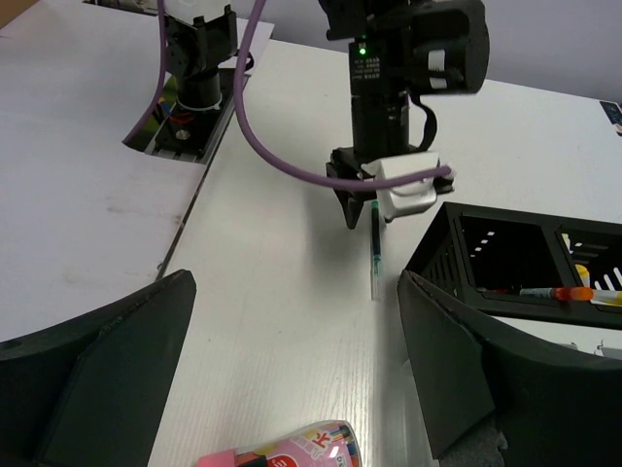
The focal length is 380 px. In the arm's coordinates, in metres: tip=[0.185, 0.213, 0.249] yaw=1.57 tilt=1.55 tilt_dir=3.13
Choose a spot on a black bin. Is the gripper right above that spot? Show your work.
Black bin: at (478, 252)
Spot straight below the gripper: (267, 420)
Error right in the image ≈ 0.197 m
Error up in the image ≈ 0.145 m
Image right, in the arm's axes = (cos(yaw), sin(yaw)) = (cos(1.57), sin(1.57)) = (0.001, 1.000)
Image up, in the arm's axes = (-sin(yaw), cos(yaw)) = (-1.000, 0.001)
Move = error right · image right + error up · image up = 0.197 · (0.001, 1.000) + 0.145 · (-1.000, 0.001) = (-0.145, 0.197) m
Goal = tip + move = (0.185, 0.213) + (-0.145, 0.197) = (0.040, 0.410) m
Distance to move = √((-0.145)² + 0.197²) = 0.245 m
Lined up (within 0.02 m)? 0.245 ≥ 0.02, so no
